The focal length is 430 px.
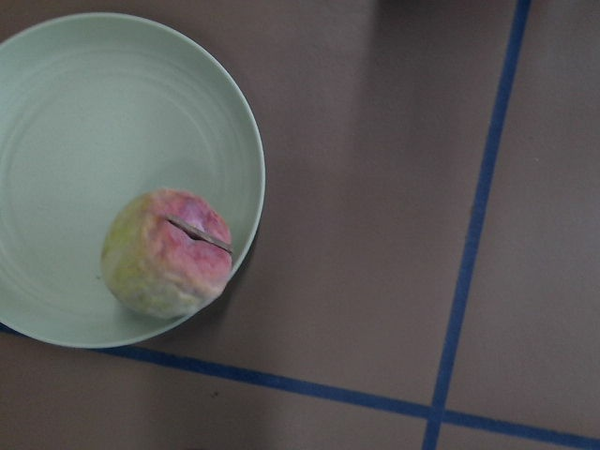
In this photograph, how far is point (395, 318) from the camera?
31.5 cm

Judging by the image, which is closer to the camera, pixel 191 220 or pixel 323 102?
pixel 191 220

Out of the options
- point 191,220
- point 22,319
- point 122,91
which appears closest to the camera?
point 191,220

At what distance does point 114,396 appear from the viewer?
12.30 inches

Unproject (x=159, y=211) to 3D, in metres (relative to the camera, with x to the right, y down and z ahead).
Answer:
(-0.079, -0.007, 0.244)

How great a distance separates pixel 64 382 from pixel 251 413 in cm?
13.7

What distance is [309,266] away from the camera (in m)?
0.316

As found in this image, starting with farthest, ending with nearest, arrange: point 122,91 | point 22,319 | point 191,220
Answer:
point 122,91 > point 22,319 > point 191,220

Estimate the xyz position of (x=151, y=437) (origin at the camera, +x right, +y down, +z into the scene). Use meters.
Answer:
(-0.108, 0.154, 0.311)

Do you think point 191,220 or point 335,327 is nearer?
point 191,220

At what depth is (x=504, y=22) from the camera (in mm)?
324

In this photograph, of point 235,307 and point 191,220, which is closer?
point 191,220

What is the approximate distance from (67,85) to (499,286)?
13.57 inches

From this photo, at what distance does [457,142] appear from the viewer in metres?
0.320

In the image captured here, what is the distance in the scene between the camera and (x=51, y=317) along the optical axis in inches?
11.65

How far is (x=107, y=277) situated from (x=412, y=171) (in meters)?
0.217

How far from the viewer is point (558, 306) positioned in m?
0.317

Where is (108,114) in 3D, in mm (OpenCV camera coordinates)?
(-140, -79, 314)

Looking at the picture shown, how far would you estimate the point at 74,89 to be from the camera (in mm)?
312

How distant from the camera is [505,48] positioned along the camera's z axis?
1.059ft

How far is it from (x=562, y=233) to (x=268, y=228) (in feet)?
0.708

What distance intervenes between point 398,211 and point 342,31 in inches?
5.52

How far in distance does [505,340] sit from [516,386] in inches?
1.34
